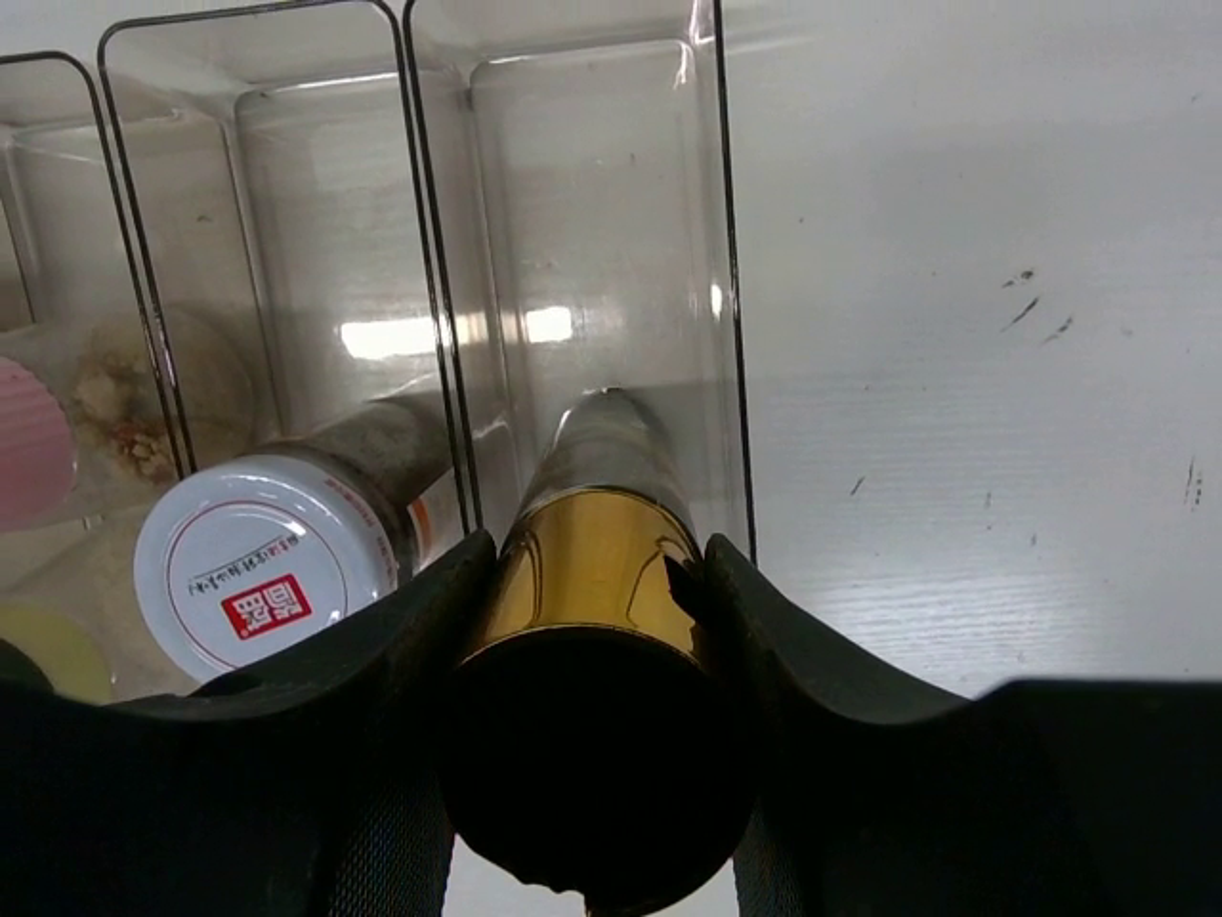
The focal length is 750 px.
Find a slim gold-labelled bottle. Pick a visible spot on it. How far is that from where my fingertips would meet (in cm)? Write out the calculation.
Where the fingertips would meet: pixel (598, 549), depth ≈ 14.9 cm
Slim gold-labelled bottle: pixel (596, 763), depth ≈ 9.5 cm
Ahead = object depth − fingertip depth = 9.5 − 14.9 = -5.4 cm
Right of the fingertips ≈ 0.2 cm
Down from the fingertips ≈ 2.0 cm
Straight-line distance = √(ahead² + right² + down²) = √((-5.4)² + 0.2² + 2.0²) = 5.8 cm
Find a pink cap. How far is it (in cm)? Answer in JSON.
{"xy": [35, 434], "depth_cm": 17.7}
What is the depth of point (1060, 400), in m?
0.257
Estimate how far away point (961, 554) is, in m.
0.270
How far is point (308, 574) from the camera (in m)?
0.173
